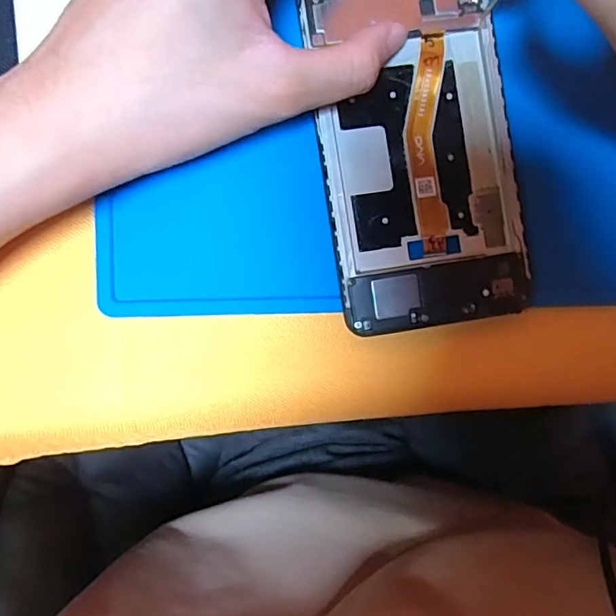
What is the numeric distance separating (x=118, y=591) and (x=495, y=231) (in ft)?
0.913

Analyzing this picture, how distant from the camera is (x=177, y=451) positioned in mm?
517

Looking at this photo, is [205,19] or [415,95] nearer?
[205,19]

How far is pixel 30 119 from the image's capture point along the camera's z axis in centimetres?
15.5

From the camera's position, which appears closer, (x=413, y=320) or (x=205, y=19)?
(x=205, y=19)

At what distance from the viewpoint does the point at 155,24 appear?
15.2cm

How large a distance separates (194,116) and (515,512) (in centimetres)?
34.4

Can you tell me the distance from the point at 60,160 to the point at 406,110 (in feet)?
0.387

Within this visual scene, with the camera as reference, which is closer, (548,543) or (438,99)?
(438,99)

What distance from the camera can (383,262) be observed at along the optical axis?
19.8 cm

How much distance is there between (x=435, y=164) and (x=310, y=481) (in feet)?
0.869

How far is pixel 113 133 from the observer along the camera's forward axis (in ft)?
0.524

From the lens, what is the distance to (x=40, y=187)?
16.1cm

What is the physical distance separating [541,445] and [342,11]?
354mm

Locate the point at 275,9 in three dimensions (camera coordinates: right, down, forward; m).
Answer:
(-0.012, -0.111, 0.199)

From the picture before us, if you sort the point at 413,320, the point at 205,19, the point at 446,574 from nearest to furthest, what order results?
1. the point at 205,19
2. the point at 413,320
3. the point at 446,574

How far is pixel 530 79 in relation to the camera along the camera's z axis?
19.8 centimetres

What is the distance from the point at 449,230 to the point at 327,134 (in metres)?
0.057

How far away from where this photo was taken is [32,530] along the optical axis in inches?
16.12

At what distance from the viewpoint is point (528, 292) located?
0.196m

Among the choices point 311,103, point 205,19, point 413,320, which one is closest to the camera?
point 205,19

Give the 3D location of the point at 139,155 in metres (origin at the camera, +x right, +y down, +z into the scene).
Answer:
(-0.050, -0.046, 0.166)

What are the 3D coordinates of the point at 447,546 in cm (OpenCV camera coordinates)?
(8.8, 15.0, 33.7)
